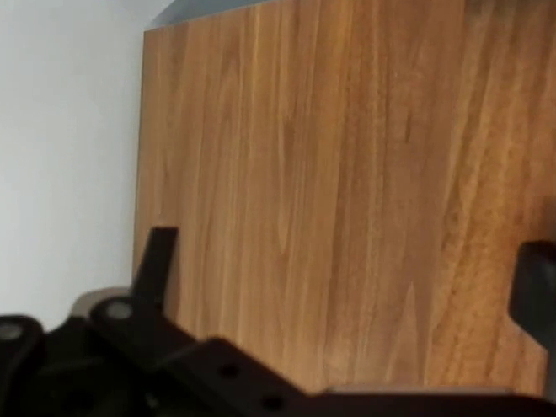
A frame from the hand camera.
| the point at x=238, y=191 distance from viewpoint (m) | 0.560 |
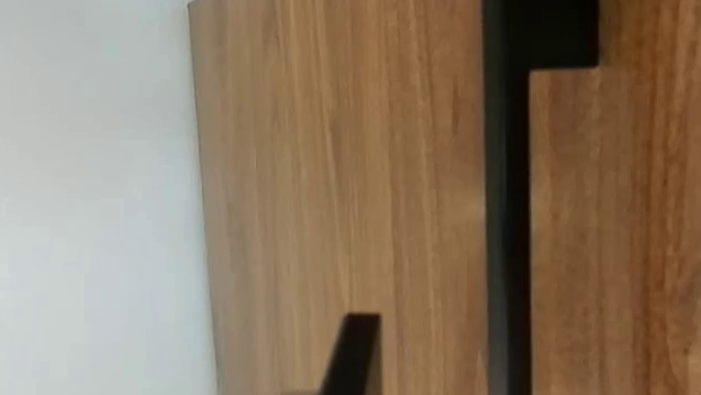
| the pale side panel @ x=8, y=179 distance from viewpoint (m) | 0.710 |
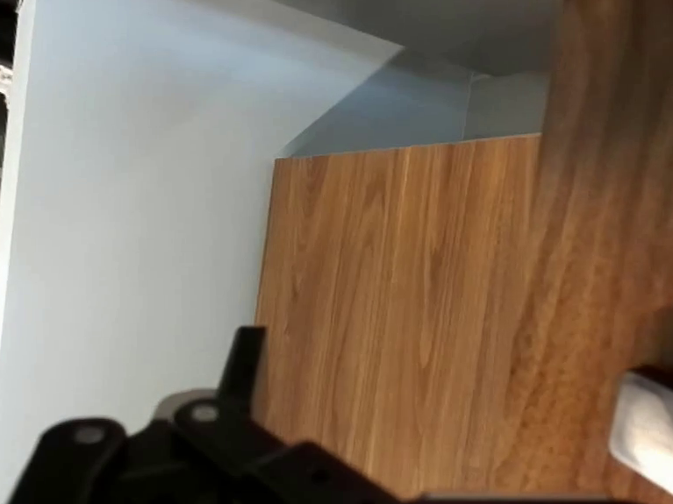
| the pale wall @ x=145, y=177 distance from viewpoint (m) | 0.787 |
